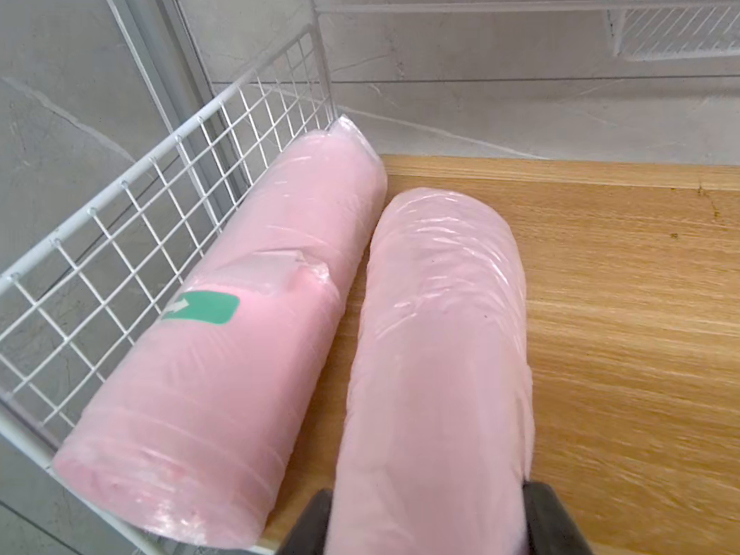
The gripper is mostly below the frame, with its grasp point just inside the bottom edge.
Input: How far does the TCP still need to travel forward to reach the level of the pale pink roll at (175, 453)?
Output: 16 millimeters.
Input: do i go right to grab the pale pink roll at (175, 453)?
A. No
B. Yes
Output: A. No
